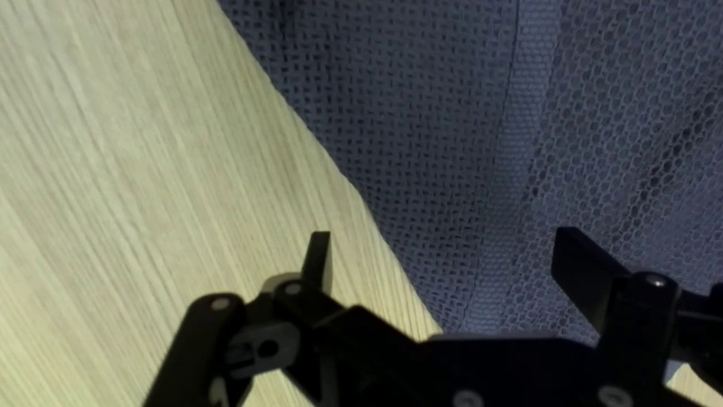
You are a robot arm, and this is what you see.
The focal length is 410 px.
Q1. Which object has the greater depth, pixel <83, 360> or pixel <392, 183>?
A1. Pixel <83, 360>

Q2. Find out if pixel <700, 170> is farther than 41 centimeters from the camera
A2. No

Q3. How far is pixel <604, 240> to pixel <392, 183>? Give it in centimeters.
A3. Approximately 11.5 centimeters

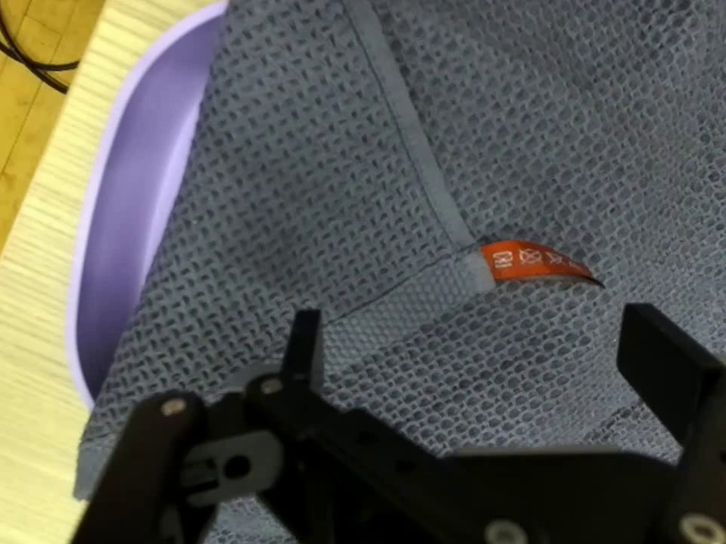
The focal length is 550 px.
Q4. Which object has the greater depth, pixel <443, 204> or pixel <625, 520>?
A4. Pixel <443, 204>

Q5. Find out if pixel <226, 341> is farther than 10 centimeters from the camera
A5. Yes

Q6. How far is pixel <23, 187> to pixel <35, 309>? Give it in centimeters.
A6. Approximately 81.5 centimeters

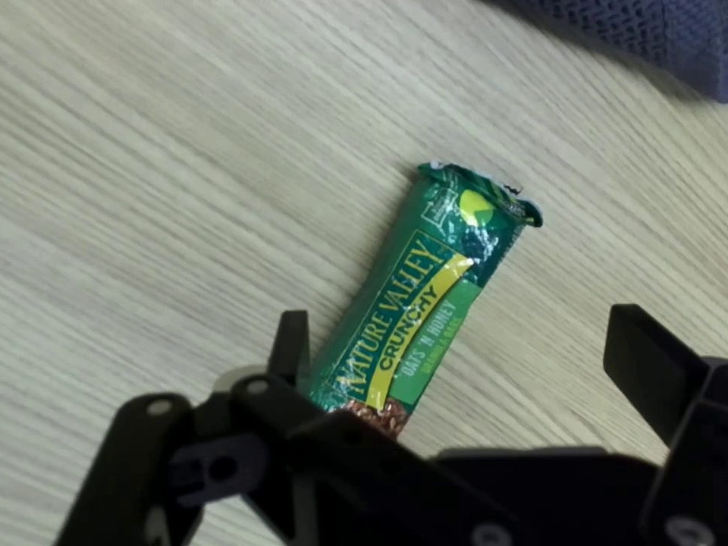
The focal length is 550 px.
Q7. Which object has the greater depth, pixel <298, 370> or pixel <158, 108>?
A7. Pixel <158, 108>

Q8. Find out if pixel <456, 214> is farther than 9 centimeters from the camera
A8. Yes

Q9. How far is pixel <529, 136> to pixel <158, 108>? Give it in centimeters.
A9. Approximately 14.0 centimeters

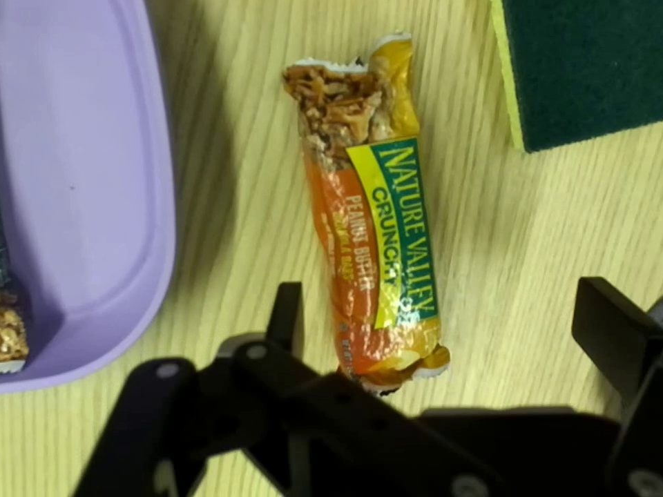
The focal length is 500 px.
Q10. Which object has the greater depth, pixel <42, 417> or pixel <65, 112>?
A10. Pixel <42, 417>

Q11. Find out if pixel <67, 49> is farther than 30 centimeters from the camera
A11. No

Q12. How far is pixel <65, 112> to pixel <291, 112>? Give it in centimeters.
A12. Approximately 8.4 centimeters

